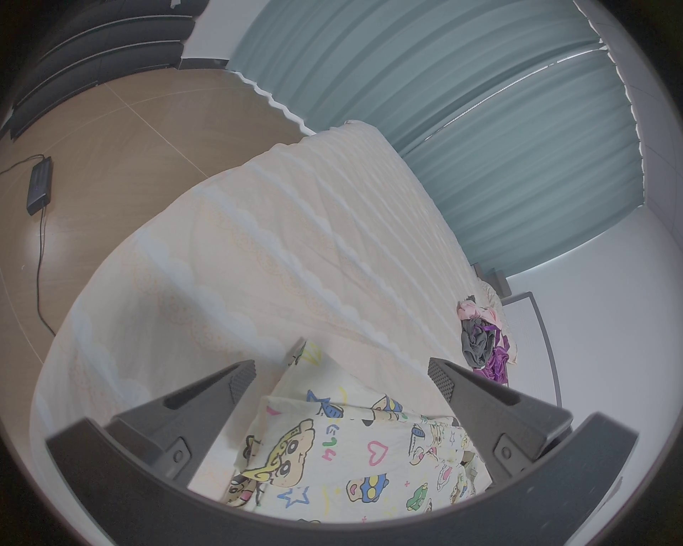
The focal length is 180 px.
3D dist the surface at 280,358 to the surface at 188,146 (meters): 0.916
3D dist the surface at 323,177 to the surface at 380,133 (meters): 0.862
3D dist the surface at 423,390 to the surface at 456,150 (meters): 1.501
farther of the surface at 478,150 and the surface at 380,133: surface at 478,150
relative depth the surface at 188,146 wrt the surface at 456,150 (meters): -0.509
